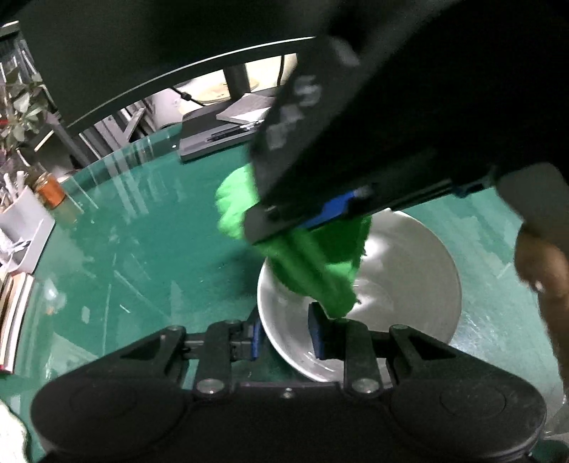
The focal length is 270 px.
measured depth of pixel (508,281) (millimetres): 168
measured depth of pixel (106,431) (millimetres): 34
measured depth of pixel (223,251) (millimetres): 234
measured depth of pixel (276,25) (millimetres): 259
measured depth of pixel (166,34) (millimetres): 228
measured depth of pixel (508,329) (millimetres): 145
